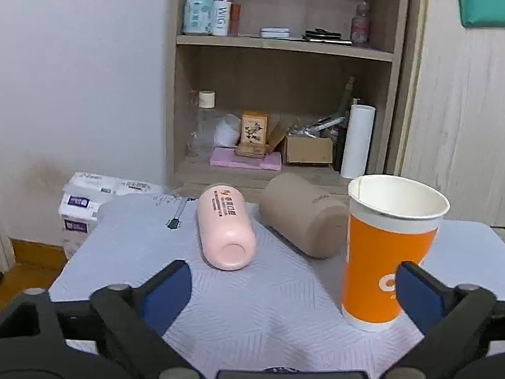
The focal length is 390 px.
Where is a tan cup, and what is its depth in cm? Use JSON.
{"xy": [306, 214], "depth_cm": 44.2}
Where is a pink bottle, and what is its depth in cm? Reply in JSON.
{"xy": [226, 227], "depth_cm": 40.5}
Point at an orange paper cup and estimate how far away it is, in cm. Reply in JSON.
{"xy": [388, 255], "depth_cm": 31.0}
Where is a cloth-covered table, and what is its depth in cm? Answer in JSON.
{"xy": [285, 322], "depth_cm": 35.4}
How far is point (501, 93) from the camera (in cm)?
74.4
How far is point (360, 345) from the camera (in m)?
0.332
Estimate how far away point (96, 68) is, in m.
1.103
